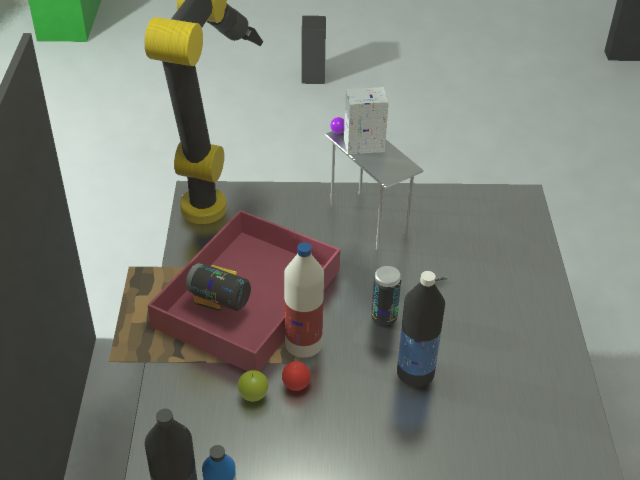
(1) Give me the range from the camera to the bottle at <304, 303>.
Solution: About 6.9 feet.
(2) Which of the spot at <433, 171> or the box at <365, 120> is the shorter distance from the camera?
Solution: The box at <365, 120>.
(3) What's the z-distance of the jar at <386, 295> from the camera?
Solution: About 7.3 feet.
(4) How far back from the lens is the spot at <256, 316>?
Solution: About 7.6 feet.
